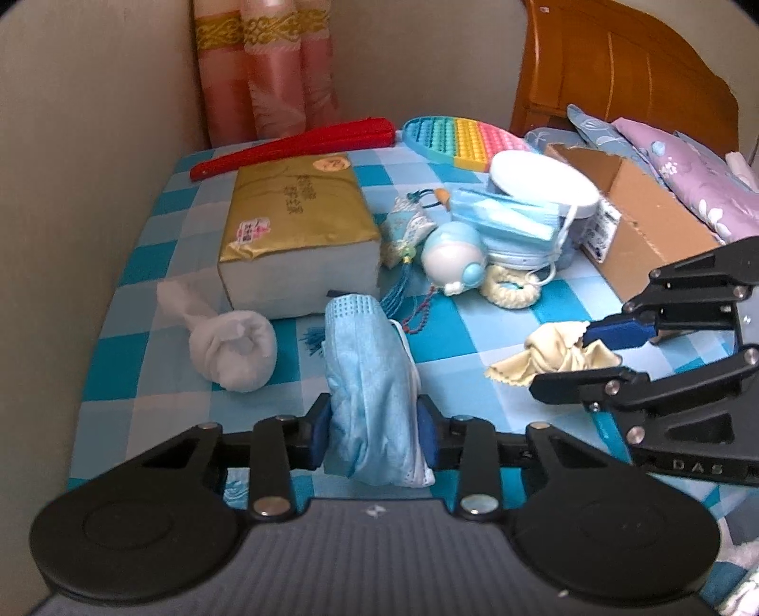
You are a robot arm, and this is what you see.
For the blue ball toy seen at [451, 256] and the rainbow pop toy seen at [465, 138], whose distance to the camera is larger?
rainbow pop toy
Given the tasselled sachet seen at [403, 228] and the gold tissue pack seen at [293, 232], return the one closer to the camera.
gold tissue pack
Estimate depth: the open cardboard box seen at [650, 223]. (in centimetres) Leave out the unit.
31.7
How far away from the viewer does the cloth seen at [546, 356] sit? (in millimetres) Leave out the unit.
158
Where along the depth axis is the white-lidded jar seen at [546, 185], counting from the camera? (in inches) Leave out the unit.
9.6
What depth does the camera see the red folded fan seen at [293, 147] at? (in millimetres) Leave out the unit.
404
